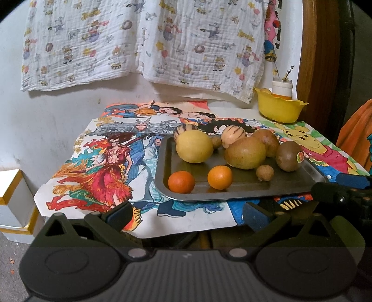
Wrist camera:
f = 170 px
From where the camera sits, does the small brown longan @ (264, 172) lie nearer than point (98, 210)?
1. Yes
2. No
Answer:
2.
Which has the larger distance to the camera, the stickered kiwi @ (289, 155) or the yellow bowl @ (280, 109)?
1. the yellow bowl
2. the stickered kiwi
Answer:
1.
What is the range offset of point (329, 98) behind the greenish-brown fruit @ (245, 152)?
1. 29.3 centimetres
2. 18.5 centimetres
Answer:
1.
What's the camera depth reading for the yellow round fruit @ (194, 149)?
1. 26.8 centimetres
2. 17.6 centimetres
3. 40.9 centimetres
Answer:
1.
